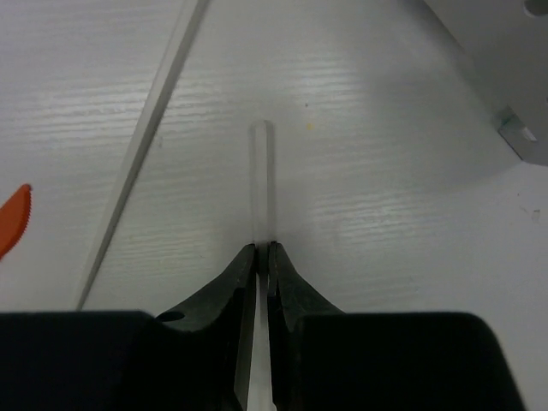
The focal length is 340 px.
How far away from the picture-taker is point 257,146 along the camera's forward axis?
139mm

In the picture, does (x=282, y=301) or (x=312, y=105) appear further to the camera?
(x=312, y=105)

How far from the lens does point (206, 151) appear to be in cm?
13.9

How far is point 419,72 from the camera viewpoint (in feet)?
0.437

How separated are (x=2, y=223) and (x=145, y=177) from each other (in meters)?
0.066

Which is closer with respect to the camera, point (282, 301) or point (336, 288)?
point (282, 301)

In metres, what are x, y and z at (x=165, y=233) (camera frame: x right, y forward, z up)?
(-0.048, 0.148, -0.011)

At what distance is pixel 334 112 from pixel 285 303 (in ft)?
0.279

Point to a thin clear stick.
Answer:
(261, 184)

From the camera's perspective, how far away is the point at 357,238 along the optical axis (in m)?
0.150

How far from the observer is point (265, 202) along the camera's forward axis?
14.5 cm

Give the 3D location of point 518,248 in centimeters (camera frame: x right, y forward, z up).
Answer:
(11.2, 15.4, -1.9)

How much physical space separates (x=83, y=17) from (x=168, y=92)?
1.57 inches

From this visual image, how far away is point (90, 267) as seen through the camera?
15.1 cm

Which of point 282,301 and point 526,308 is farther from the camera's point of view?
point 526,308

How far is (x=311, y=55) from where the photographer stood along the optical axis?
13.1cm

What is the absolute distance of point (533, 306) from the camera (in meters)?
0.162

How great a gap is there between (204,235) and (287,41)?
8.6 centimetres
